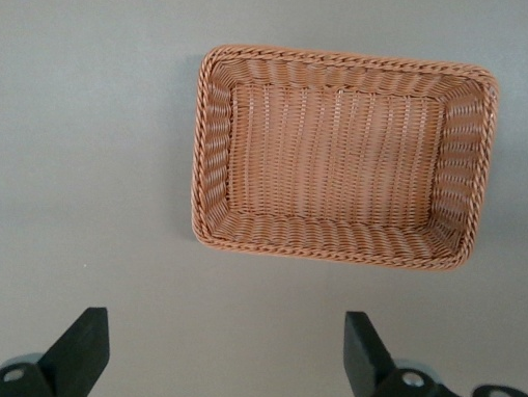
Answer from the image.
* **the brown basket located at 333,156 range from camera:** 53.5 cm
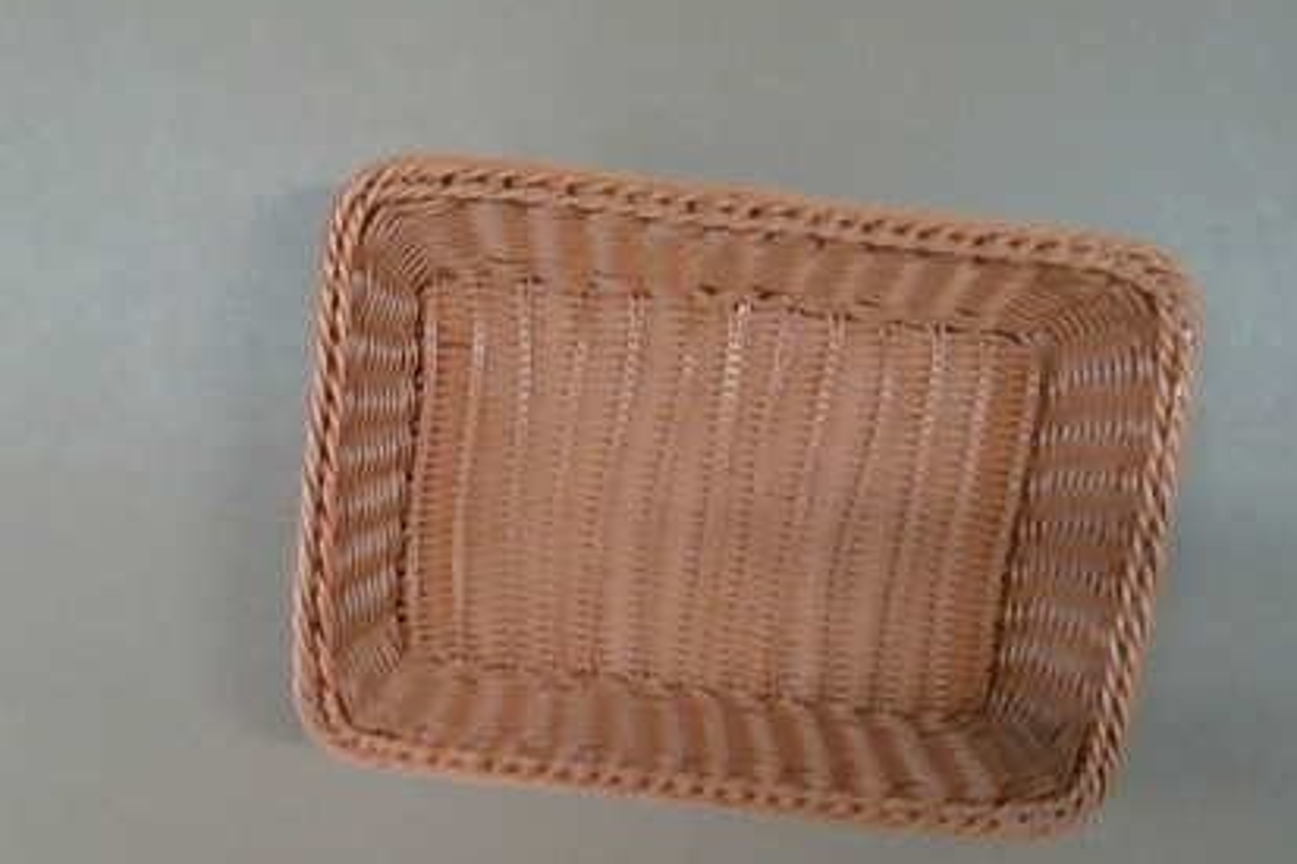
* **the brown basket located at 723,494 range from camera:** 54.8 cm
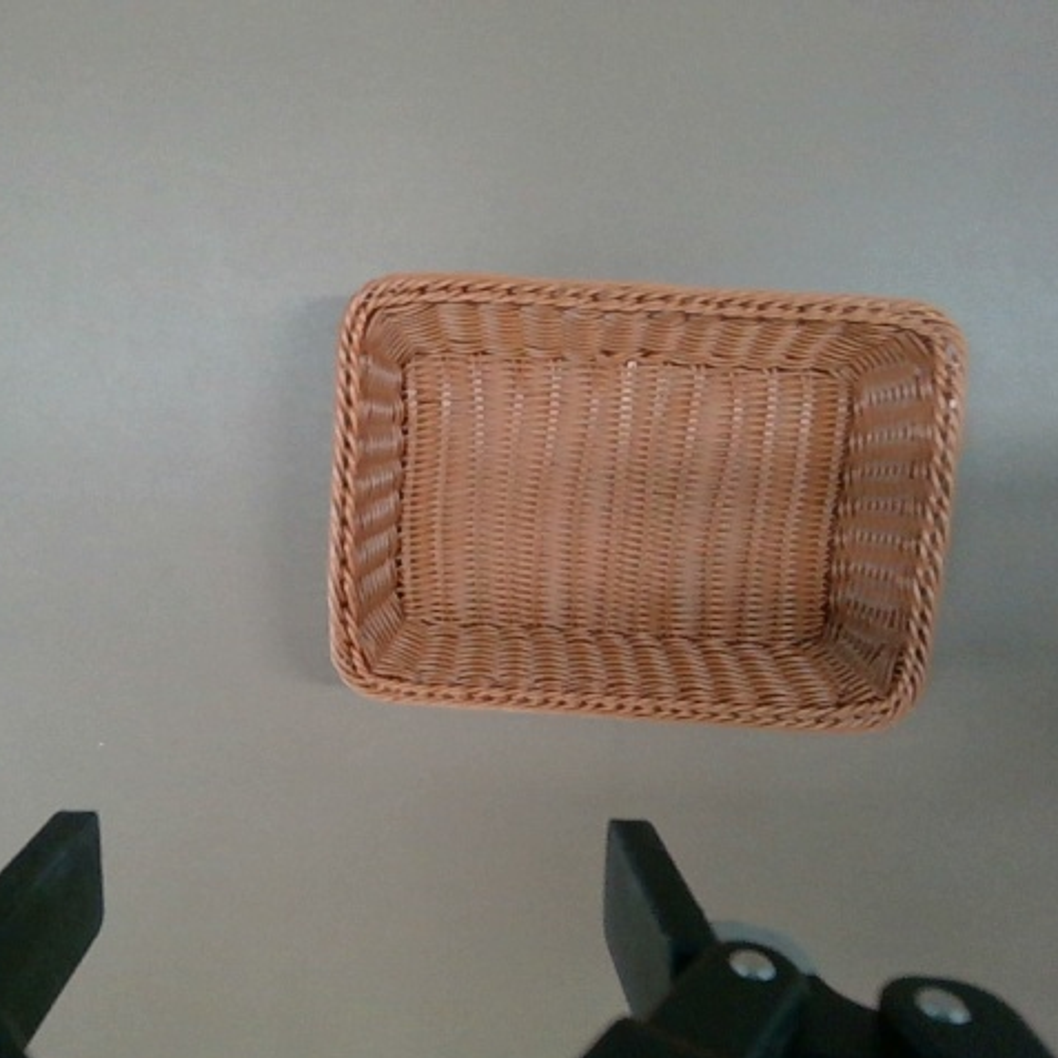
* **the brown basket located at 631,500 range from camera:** 54.6 cm
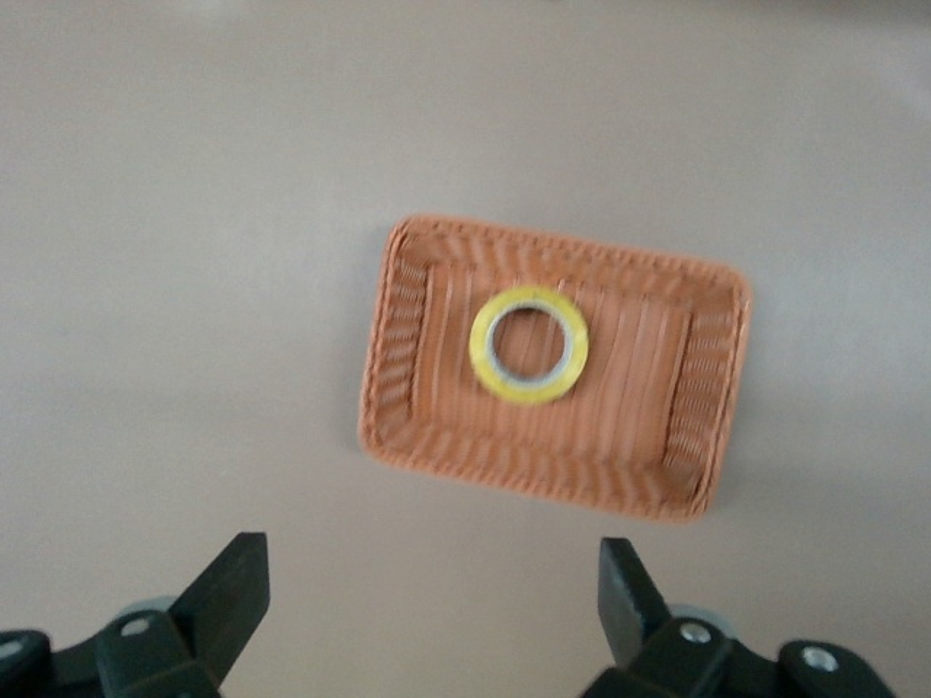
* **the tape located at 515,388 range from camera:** 55.1 cm
